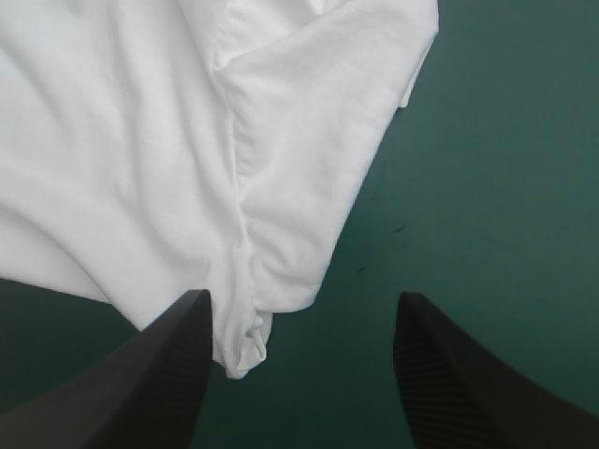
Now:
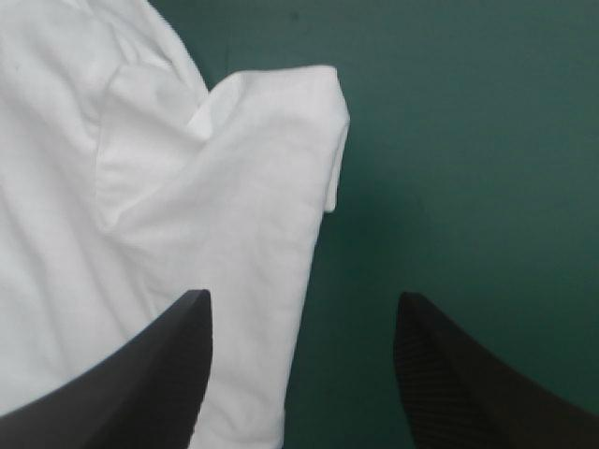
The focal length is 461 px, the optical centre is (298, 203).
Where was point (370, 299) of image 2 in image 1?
[414, 192]
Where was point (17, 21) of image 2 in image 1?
out of view
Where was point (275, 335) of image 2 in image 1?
[338, 192]
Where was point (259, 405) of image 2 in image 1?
[310, 250]
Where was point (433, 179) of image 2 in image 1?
[490, 100]
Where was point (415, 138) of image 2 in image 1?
[482, 63]
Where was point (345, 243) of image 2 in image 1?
[405, 139]
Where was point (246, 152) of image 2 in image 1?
[349, 34]
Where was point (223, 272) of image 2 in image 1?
[301, 136]
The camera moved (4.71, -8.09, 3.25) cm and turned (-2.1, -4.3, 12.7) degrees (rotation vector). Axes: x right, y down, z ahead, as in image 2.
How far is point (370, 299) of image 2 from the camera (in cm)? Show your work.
Same point in image 1: (414, 192)
Lens distortion: small
With the camera's turn undone = (414, 192) rotated by (2.1, 4.3, -12.7) degrees = (444, 145)
Parallax in y = 145 − 299 = -154 px
Pixels from centre = 145 − 203 = -58 px
Depth = (focal length × move down − pixels from centre × move ahead) / parallax = (461 × (-8.09) − (-58) × 3.25) / (-154) = (-3729.49 − (-188.5)) / (-154) = -3540.99 / (-154) = 23.0 cm
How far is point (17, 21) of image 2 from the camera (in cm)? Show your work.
Same point in image 1: out of view, so can't triangulate
Depth ≈ 22.9 cm
